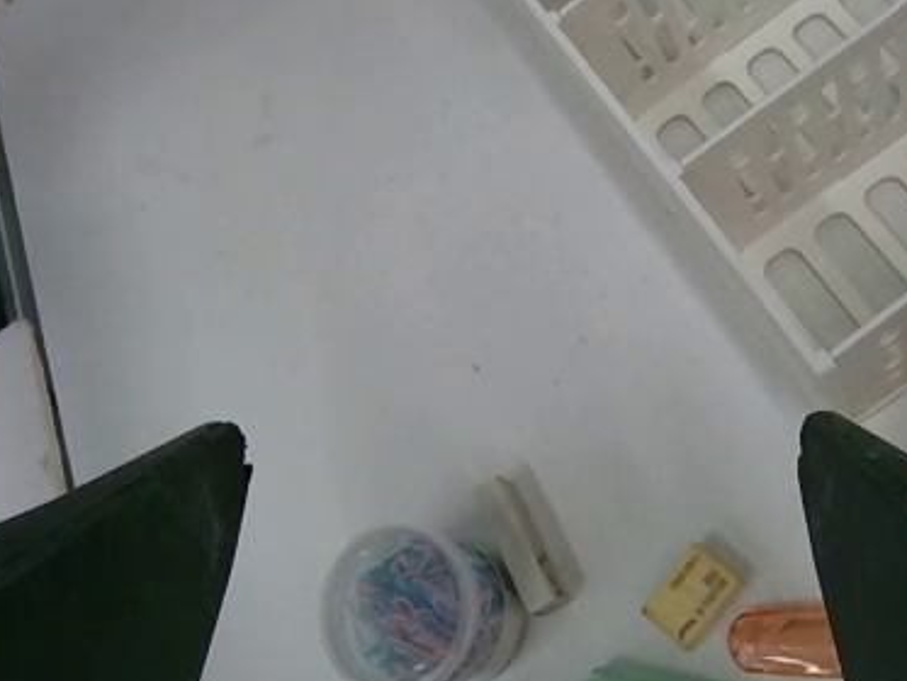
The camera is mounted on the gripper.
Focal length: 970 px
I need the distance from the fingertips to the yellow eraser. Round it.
22cm

